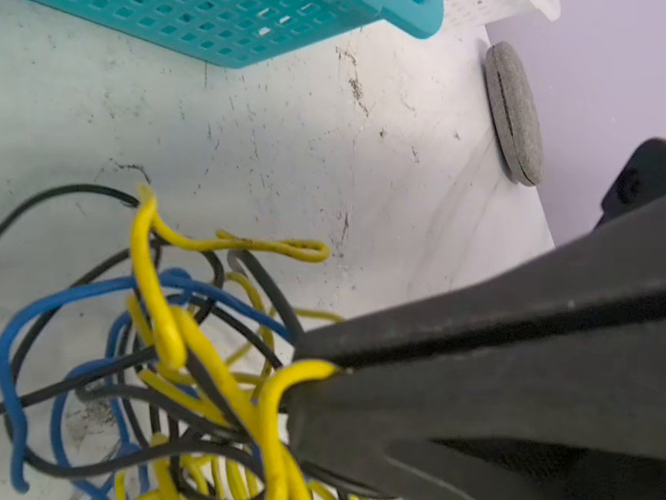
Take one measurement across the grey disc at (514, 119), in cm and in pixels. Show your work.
Physical size ≈ 15.5 cm
Edges: (498, 43), (529, 185)
Size in the image = √((529 - 498)² + (185 - 43)²) = 145 px
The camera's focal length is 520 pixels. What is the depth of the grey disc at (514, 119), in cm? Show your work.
Distance from the camera = focal length × physical size / size in the image = 520 × 15.5 / 145 = 55.6 cm
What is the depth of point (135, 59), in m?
0.236
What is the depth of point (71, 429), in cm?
17.8
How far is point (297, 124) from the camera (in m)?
0.312
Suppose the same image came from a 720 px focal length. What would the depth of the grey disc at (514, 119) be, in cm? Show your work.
Distance from the camera = focal length × physical size / size in the image = 720 × 15.5 / 145 = 77.0 cm
